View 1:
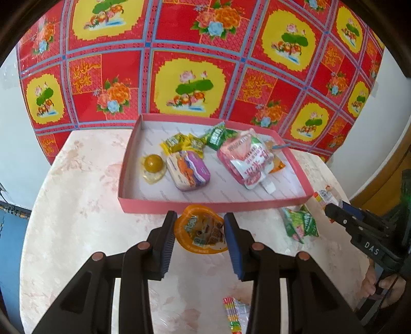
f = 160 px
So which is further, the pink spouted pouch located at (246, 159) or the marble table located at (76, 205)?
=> The pink spouted pouch.
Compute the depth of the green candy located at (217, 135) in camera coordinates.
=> 249 mm.
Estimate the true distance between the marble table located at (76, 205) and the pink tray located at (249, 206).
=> 215 mm.
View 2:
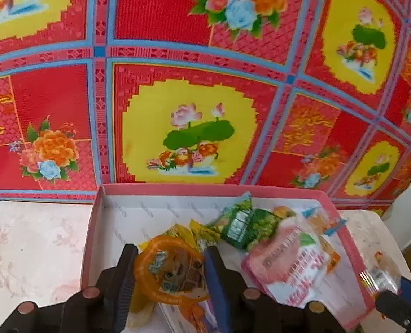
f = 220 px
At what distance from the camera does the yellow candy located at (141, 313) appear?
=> 131 mm.
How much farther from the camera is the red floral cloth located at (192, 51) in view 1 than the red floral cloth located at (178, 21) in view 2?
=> 55 mm.
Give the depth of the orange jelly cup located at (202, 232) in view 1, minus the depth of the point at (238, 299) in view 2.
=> 40 mm.
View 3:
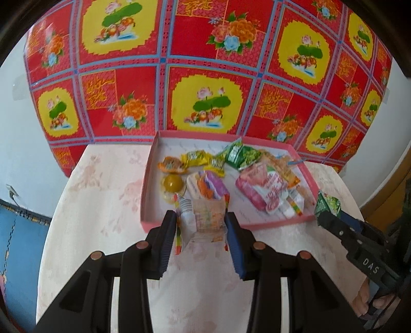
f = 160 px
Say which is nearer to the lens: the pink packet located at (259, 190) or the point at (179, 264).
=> The point at (179, 264).
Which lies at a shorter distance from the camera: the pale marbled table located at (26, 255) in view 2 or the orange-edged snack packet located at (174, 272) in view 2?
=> The orange-edged snack packet.
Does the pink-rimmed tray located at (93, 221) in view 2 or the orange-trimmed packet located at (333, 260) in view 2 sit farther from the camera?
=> The orange-trimmed packet.
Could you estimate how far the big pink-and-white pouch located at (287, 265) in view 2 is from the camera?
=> 161 mm.
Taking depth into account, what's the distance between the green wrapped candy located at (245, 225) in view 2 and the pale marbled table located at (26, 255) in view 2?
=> 208 mm.
